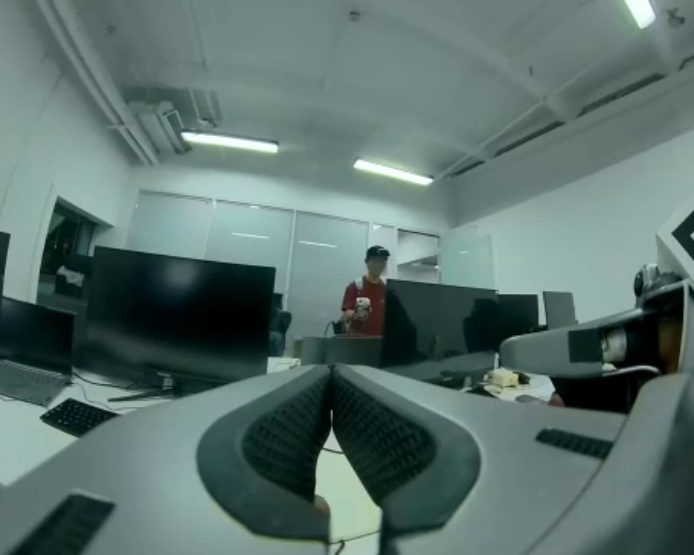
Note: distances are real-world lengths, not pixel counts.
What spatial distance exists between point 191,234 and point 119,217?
1.27 metres

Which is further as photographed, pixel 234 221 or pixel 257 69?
pixel 234 221

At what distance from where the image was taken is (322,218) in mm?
3644

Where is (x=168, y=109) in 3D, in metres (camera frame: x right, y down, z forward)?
(-2.302, -2.144, 2.020)

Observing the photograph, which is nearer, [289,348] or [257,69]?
[257,69]

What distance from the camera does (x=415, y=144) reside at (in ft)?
11.82

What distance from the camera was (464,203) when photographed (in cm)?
433.6

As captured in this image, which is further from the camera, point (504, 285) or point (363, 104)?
point (504, 285)

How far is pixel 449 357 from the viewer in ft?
2.91

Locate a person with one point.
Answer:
(369, 298)

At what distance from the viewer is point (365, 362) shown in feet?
2.88

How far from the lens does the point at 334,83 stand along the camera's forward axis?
2393 mm

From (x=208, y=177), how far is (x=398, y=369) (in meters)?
3.77

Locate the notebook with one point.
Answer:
(347, 499)

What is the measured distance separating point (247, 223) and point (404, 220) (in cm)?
279.0

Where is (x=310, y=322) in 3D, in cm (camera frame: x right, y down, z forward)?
(-54.1, 67.9, 341.6)

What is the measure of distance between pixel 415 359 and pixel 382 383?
81.0 cm

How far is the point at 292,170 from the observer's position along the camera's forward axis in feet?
11.59

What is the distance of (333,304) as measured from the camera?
11.678 ft
